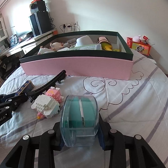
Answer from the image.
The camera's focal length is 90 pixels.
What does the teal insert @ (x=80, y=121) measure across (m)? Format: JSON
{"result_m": 0.039}
